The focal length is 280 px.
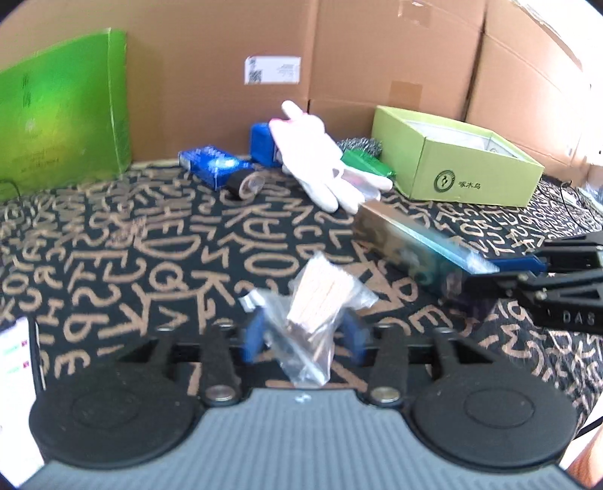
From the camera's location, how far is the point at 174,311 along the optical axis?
176 millimetres

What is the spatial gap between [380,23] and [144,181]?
1.403 feet

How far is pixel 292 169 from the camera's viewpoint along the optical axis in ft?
1.06

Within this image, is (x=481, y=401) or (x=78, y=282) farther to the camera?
(x=78, y=282)

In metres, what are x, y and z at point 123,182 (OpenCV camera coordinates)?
(-0.241, -0.084, 0.313)

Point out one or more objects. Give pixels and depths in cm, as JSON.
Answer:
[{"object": "patterned cloth", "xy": [150, 264], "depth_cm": 21.0}]

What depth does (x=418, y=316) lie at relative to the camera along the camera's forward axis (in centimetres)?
19.8

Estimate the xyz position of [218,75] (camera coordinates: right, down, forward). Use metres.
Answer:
(-0.122, -0.244, 0.336)

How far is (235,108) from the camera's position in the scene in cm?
37.6

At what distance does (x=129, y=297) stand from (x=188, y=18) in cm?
36.3

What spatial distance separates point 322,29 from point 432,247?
0.35 meters

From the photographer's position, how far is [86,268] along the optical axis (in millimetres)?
192

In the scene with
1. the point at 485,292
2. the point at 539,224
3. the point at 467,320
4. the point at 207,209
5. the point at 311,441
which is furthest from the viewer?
the point at 539,224

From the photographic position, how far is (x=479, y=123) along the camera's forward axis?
488mm

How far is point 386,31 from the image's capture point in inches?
13.35

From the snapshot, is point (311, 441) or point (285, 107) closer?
point (311, 441)

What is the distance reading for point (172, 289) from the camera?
193 millimetres

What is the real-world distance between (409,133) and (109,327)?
0.39 meters
